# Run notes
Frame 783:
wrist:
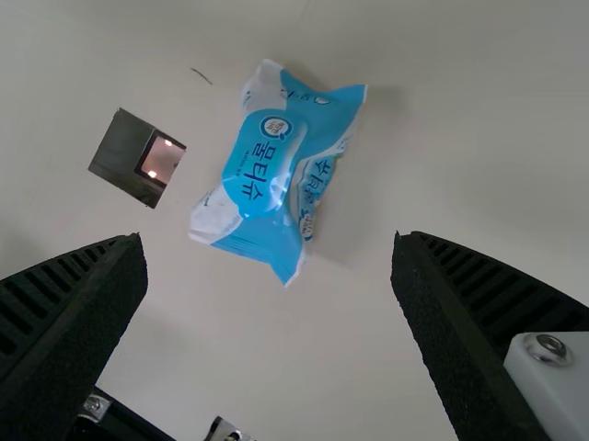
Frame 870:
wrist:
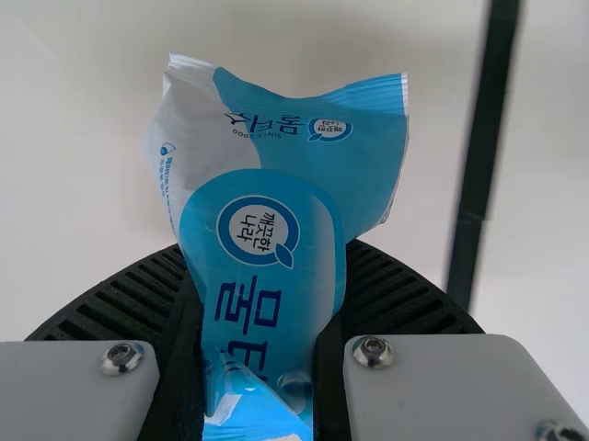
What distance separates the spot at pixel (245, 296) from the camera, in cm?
8.1
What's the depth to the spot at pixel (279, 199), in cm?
8.7
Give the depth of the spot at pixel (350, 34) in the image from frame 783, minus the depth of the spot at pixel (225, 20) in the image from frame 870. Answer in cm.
8.1
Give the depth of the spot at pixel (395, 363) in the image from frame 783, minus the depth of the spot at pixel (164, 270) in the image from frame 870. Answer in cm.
18.0
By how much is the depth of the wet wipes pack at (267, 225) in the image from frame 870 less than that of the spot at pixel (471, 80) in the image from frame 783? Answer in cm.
17.7
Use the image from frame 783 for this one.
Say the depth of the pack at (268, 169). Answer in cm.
20.4
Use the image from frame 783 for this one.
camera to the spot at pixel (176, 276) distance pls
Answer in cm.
29.7
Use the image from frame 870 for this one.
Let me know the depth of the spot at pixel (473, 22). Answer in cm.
19.0
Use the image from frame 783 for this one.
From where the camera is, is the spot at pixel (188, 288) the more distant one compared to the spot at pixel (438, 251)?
yes
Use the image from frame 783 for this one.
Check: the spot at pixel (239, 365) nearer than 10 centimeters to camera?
no
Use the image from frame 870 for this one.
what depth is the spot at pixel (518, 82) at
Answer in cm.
19.3
